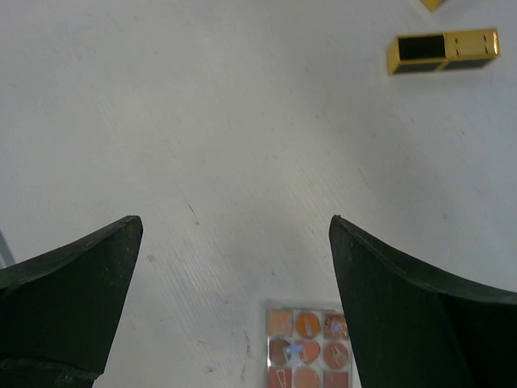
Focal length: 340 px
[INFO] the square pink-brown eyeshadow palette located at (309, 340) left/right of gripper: right
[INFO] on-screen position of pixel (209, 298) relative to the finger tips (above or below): below
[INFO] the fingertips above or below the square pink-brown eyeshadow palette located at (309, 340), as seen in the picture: above
